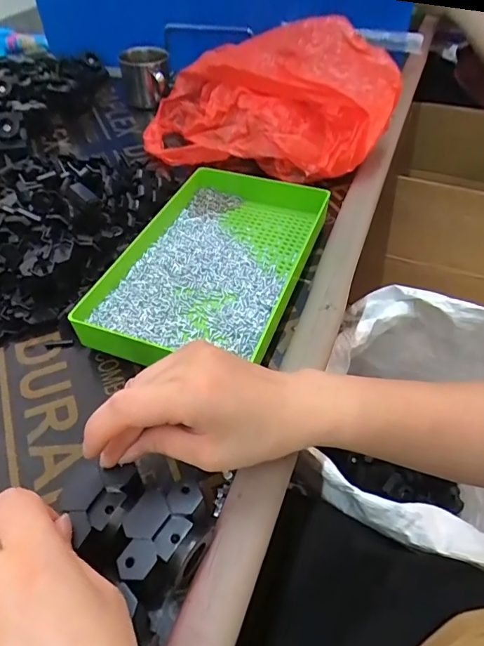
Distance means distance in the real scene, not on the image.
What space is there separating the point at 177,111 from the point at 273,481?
1.766ft

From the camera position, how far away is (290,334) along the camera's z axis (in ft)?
1.26

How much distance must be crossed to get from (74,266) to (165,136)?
28.7cm

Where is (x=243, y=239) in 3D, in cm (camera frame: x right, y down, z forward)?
(0.2, -8.2, 44.9)

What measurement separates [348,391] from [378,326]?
0.34m

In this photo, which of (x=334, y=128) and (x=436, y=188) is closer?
(x=334, y=128)

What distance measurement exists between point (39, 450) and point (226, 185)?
31.8 centimetres

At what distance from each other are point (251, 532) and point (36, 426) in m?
0.17

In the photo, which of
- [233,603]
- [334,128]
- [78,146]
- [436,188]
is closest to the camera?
[233,603]

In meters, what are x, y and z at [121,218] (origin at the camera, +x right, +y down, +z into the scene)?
(-0.127, -0.110, 0.478)

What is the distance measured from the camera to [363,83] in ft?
1.57

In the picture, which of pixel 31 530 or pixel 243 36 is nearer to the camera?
pixel 31 530

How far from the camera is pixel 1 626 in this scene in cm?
16.2

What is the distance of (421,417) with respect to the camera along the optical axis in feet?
0.98

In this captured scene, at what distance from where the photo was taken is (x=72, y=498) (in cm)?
29.3

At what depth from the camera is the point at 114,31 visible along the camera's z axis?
984 mm

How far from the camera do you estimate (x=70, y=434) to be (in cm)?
32.3

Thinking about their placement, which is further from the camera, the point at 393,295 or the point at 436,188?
the point at 436,188

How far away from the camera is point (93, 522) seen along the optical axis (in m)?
0.25

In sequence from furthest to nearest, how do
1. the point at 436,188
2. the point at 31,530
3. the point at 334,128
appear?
the point at 436,188
the point at 334,128
the point at 31,530

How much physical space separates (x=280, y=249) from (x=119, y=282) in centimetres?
15.4

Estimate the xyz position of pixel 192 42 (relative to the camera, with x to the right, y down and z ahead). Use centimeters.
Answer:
(-7.9, -44.7, 72.9)

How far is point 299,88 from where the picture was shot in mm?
515
